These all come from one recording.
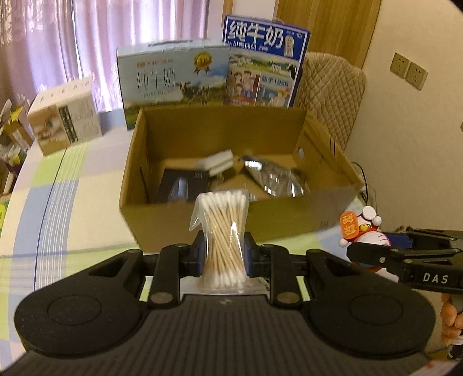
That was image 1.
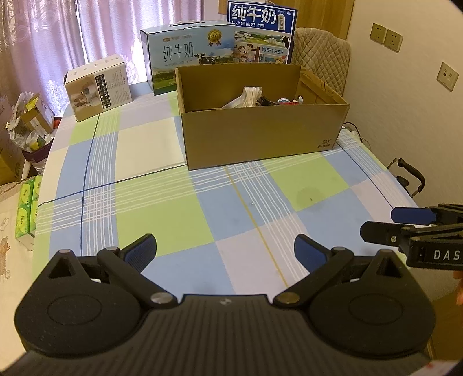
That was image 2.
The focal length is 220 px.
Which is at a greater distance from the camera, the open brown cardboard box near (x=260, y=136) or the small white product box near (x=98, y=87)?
the small white product box
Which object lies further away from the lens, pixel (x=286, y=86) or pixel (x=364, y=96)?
pixel (x=364, y=96)
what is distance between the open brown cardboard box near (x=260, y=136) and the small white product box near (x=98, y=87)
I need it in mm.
461 millimetres
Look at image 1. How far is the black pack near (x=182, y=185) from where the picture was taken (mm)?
348 millimetres
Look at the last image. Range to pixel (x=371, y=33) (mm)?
641 millimetres
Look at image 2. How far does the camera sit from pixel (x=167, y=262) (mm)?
289 millimetres
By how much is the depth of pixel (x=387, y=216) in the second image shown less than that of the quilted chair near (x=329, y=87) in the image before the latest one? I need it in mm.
345 millimetres
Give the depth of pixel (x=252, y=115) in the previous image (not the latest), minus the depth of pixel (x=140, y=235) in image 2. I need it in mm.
84 millimetres
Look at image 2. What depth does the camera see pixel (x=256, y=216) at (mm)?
348 millimetres
